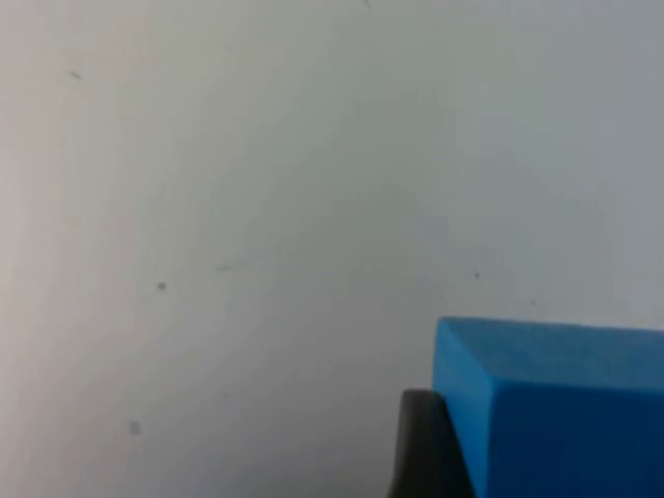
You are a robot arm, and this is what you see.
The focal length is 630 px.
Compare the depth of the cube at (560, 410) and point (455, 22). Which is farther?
The farther one is point (455, 22).
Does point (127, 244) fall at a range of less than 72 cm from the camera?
Yes
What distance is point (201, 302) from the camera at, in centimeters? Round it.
30 cm from the camera.
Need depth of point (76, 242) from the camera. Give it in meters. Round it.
It's 0.31 m away.
